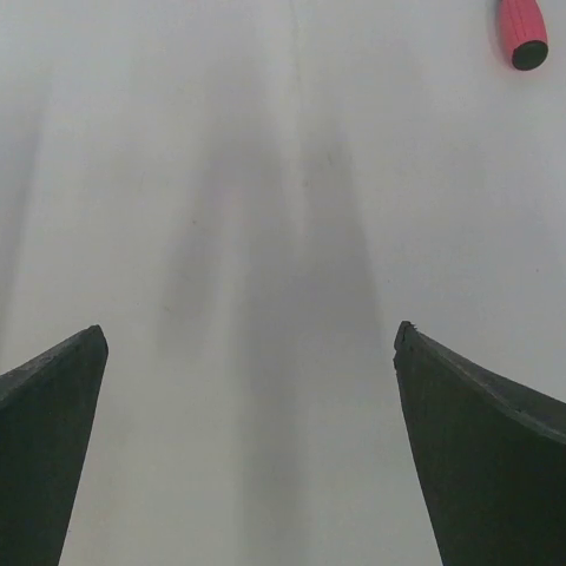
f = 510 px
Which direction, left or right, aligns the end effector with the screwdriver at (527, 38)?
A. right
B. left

A.

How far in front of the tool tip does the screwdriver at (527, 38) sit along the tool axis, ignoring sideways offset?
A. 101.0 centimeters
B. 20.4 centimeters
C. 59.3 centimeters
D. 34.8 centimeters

B.

